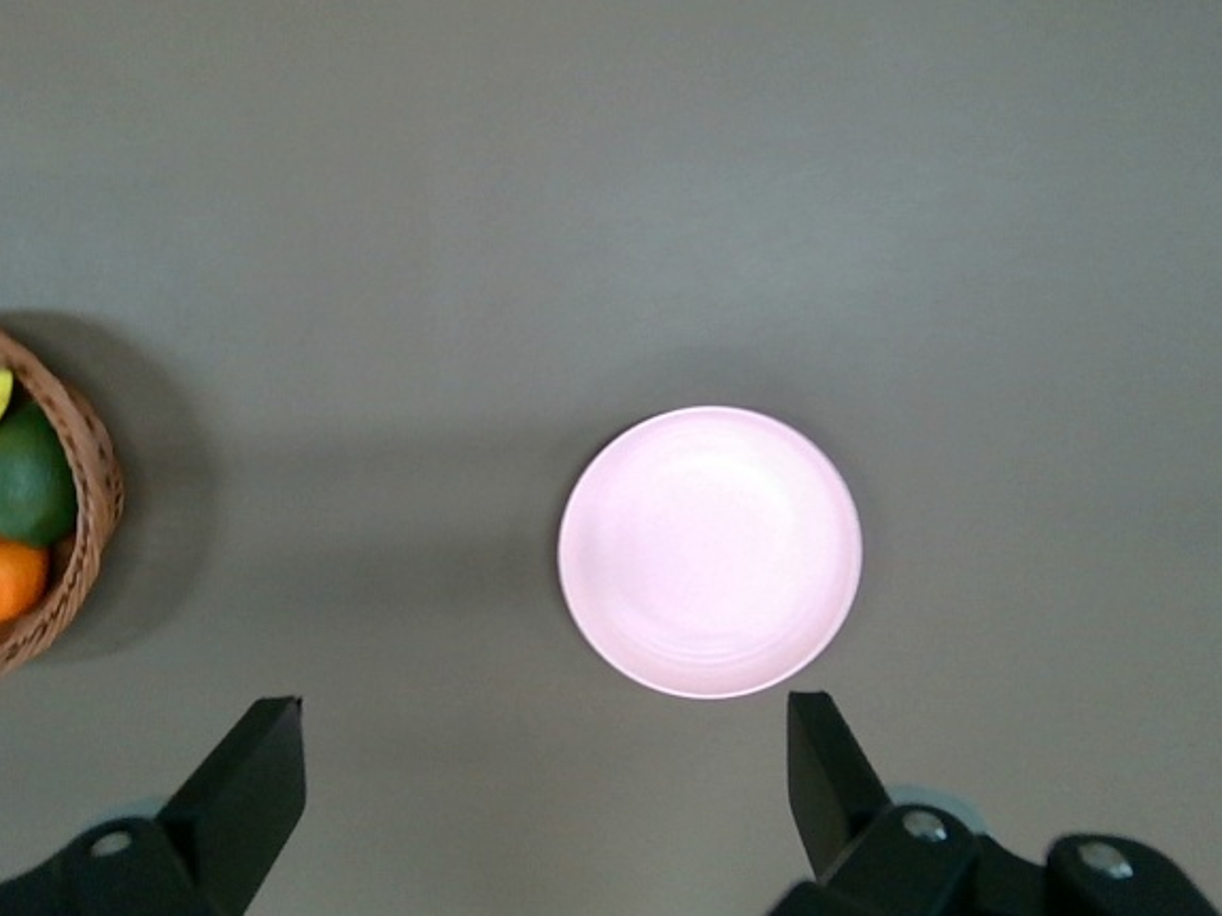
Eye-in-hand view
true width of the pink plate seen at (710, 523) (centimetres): 19.7
